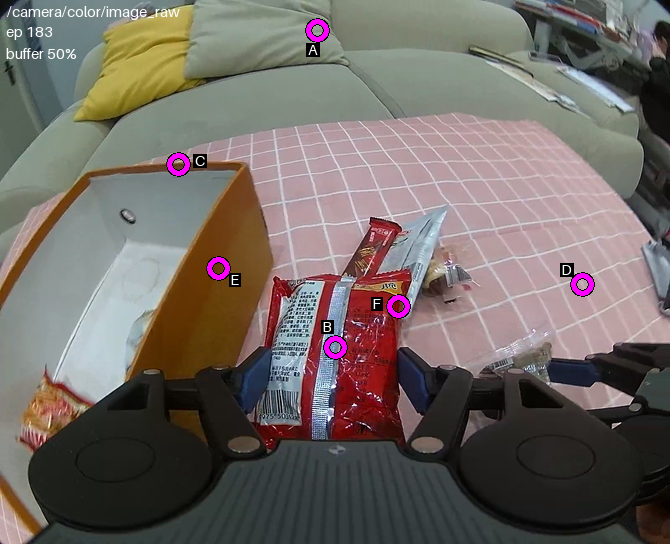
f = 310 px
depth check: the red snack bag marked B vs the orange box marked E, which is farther the orange box
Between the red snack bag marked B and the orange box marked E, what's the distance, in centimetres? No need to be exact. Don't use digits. ten centimetres
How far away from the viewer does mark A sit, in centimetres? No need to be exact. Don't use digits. sixty-eight centimetres
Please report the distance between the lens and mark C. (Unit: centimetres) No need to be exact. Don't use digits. twenty-two centimetres
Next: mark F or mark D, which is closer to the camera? mark F
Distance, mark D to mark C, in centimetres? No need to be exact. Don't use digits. forty-three centimetres
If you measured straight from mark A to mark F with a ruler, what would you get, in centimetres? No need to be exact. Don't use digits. ninety centimetres
